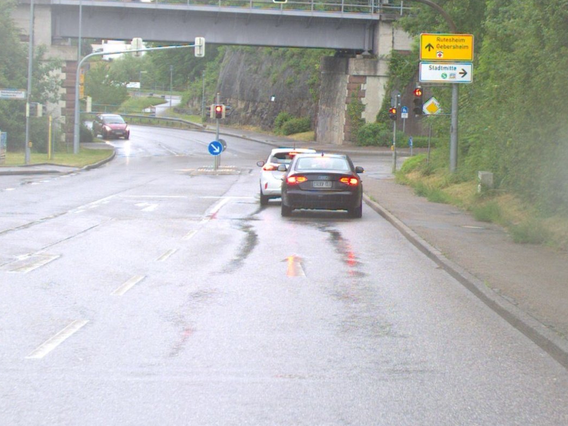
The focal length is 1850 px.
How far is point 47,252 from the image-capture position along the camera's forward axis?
2647 centimetres

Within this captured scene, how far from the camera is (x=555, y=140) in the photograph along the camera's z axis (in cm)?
3888

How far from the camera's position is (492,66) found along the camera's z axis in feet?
180

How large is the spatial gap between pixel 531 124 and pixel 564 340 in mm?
28564

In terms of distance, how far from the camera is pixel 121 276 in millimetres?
22217

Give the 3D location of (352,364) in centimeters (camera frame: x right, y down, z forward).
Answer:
(50, 109, 1347)

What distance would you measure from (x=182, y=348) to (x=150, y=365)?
1.13 m

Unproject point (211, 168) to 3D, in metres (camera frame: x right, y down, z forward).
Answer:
(-2.95, -1.78, 75.06)

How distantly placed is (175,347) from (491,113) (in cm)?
4042

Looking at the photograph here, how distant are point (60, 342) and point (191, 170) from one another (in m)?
60.9

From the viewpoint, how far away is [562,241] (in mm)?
29677

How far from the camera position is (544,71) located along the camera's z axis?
131 ft

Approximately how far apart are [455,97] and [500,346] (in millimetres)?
51312

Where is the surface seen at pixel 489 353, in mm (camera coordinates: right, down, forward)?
(1583, 1072, 14224)

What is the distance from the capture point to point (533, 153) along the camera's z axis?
42.4 metres

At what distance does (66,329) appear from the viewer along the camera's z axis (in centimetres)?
1565

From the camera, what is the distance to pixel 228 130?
7538 centimetres

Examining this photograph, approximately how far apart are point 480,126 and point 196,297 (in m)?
38.7
